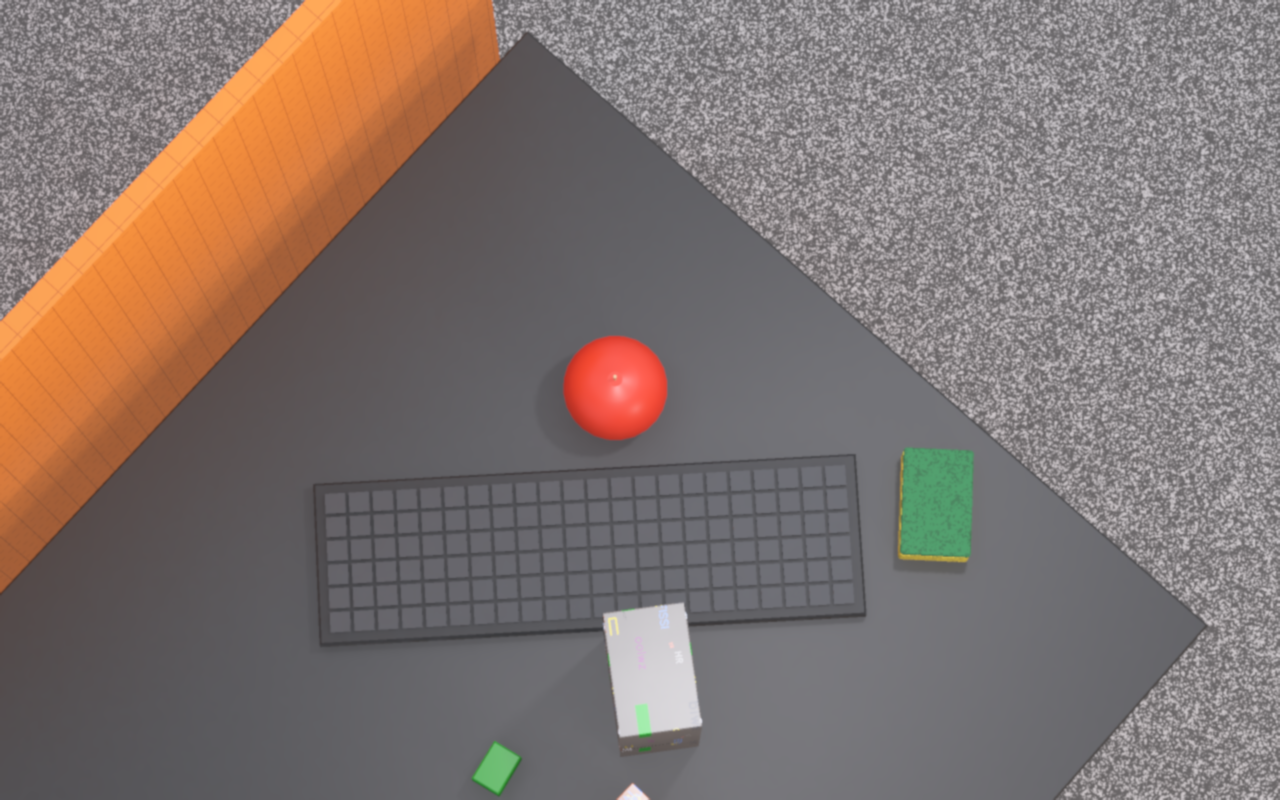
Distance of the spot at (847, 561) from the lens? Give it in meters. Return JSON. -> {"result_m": 2.96}
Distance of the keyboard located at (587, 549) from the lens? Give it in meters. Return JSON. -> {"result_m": 2.96}
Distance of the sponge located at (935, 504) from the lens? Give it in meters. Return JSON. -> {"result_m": 2.95}
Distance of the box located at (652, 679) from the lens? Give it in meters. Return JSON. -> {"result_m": 2.79}
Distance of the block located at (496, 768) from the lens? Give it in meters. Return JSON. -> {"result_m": 2.92}
